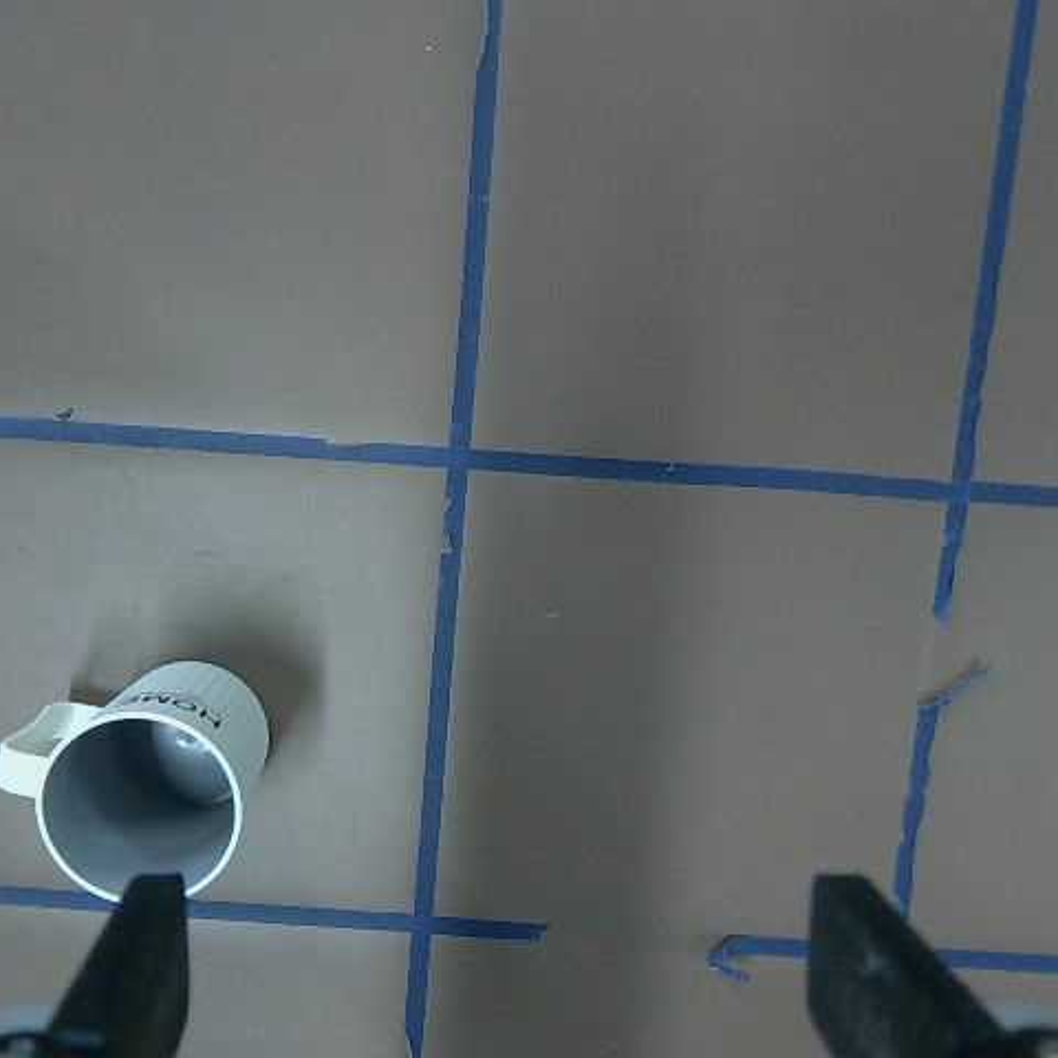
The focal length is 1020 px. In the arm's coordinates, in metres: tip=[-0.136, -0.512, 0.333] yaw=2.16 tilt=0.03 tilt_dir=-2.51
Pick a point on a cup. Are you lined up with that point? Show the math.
Cup: pixel (137, 783)
Where the gripper would land: (443, 594)
Gap right in the picture ~ -0.151 m
Gap up in the picture ~ -0.088 m
Picture right, in the arm's axes = (cos(yaw), sin(yaw)) = (cos(2.16), sin(2.16)) = (-0.556, 0.831)
Picture up, in the arm's axes = (-sin(yaw), cos(yaw)) = (-0.831, -0.556)
Move = gap right * picture right + gap up * picture up = -0.151 * (-0.556, 0.831) + (-0.088) * (-0.831, -0.556) = (0.157, -0.077) m
Target = tip + move = (-0.136, -0.512) + (0.157, -0.077) = (0.021, -0.589) m
Length of the move = sqrt(0.157**2 + (-0.077)**2) = 0.175 m
Lined up (within 0.02 m)? 0.175 >= 0.02, so no
